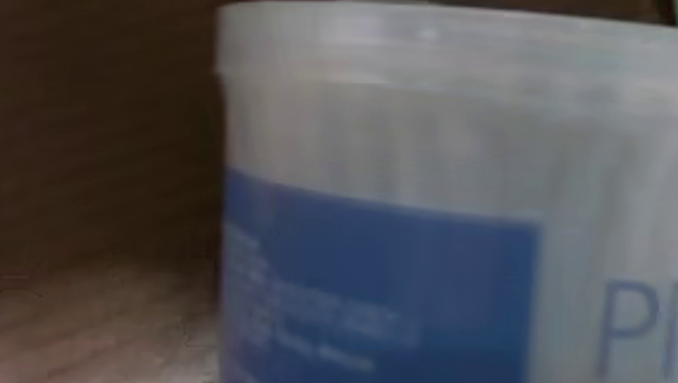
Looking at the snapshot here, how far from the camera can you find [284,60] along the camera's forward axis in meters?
0.07

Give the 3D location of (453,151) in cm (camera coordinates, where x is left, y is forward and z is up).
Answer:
(-0.9, 6.1, 0.3)

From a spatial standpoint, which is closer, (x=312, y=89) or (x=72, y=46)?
(x=312, y=89)

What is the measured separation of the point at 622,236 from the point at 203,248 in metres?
0.09

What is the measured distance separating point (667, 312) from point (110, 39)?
0.331 ft

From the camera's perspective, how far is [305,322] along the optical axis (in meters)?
0.07

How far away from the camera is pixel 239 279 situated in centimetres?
8.0

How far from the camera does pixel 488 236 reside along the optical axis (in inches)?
2.40

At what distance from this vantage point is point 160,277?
13.7 cm

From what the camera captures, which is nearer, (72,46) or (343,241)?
(343,241)

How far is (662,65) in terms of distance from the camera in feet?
0.19

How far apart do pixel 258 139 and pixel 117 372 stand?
7.9cm

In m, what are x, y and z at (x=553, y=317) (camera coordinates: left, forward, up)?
(-0.017, 0.061, -0.010)

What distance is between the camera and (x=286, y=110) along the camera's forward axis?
0.07 metres

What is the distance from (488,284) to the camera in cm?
6.1

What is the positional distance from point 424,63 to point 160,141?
0.08m

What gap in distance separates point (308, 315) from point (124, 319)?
0.08 meters

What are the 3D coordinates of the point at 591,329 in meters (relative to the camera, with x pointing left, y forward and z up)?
(-0.021, 0.061, -0.011)

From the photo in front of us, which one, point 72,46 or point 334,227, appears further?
point 72,46

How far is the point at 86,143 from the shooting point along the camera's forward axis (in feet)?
0.44

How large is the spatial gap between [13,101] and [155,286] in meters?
0.04
